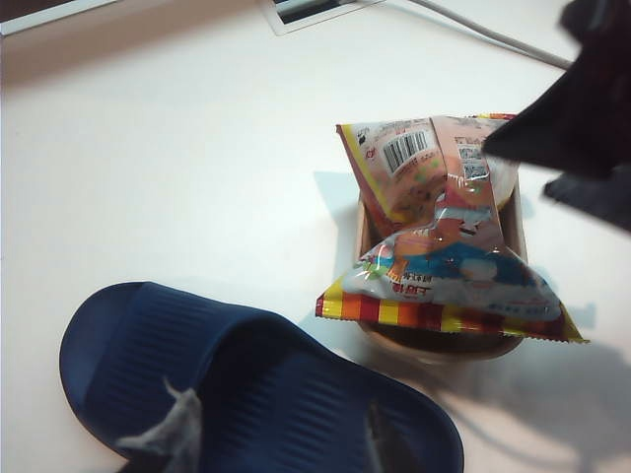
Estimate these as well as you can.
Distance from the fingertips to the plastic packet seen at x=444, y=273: 16.3 cm.
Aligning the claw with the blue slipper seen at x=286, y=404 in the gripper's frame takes 1.6 cm to the left and 15.3 cm down.
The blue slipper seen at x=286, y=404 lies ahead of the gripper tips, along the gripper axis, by 13.4 cm.
